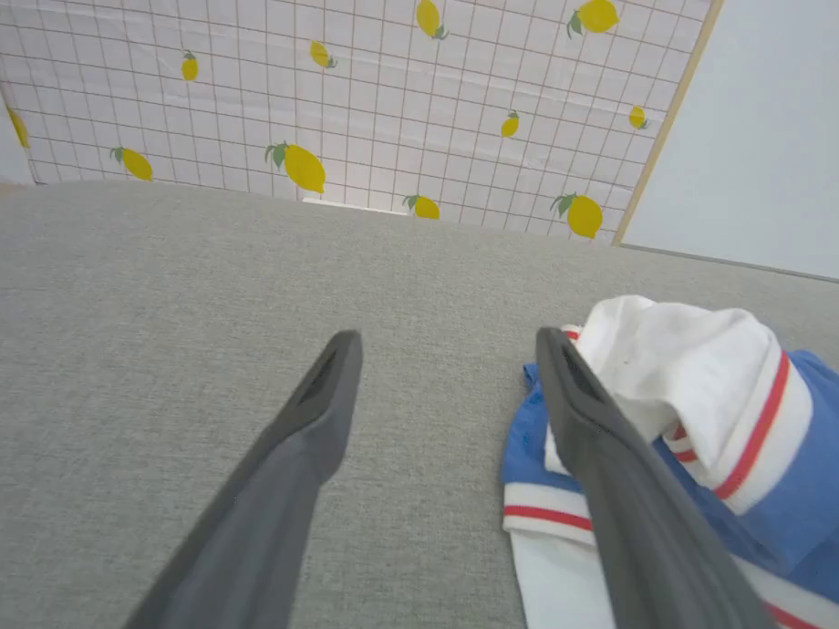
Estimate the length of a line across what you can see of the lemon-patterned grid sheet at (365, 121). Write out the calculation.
True size ≈ 123.7 cm
Edges: (23, 121), (662, 121)
Apparent size = 662 − 23 = 639 px
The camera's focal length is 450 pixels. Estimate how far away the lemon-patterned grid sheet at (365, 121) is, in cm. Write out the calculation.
Depth = focal length × true size ÷ apparent size = 450 × 123.7 ÷ 639 = 87.1 cm
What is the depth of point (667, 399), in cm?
16.5
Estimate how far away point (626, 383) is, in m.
0.195
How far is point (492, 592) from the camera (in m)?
0.164
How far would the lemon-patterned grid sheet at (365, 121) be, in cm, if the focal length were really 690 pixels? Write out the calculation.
Depth = focal length × true size ÷ apparent size = 690 × 123.7 ÷ 639 = 133.6 cm
